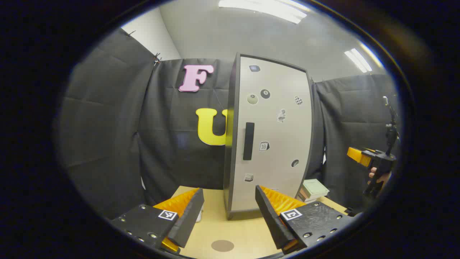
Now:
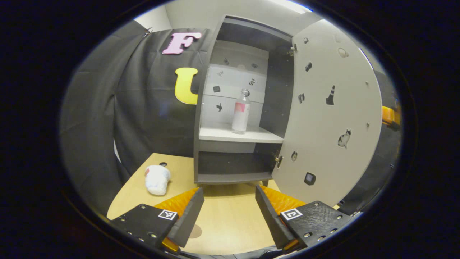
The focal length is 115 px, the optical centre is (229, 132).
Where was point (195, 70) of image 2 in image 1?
[214, 111]
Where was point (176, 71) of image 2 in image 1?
[197, 112]
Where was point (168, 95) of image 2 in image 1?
[192, 137]
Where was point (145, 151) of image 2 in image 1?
[172, 184]
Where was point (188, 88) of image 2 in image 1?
[210, 130]
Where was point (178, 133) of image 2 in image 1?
[205, 170]
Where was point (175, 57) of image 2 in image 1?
[193, 95]
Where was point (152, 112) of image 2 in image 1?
[178, 151]
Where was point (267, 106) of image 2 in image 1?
hidden
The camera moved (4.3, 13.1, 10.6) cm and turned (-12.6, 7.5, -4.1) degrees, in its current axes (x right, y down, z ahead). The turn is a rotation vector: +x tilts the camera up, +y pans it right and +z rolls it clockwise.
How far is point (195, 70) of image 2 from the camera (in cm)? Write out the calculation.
Same point in image 1: (214, 111)
Lens distortion: too large to triangulate
Depth ≈ 73.2 cm
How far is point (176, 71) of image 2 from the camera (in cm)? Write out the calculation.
Same point in image 1: (197, 112)
Lens distortion: too large to triangulate
Depth ≈ 70.2 cm
